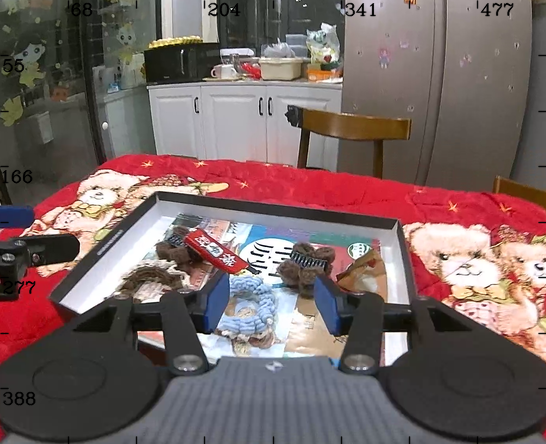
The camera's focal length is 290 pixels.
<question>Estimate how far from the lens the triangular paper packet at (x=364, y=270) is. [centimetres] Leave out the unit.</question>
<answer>25.1</answer>
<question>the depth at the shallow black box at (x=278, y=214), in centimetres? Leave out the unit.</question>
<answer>35.8</answer>
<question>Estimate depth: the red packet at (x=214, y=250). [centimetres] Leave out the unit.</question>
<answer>29.0</answer>
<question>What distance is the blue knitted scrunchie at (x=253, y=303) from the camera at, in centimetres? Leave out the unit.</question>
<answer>24.7</answer>
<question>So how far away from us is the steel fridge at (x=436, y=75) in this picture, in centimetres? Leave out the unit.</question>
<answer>101.0</answer>
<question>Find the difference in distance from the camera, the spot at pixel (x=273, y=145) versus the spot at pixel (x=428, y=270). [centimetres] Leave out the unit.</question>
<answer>148.9</answer>
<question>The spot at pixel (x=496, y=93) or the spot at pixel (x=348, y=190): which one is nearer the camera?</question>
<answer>spot at pixel (x=348, y=190)</answer>
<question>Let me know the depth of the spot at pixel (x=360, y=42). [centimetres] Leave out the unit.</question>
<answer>104.2</answer>
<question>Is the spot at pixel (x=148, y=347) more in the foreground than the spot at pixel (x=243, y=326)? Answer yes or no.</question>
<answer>Yes</answer>
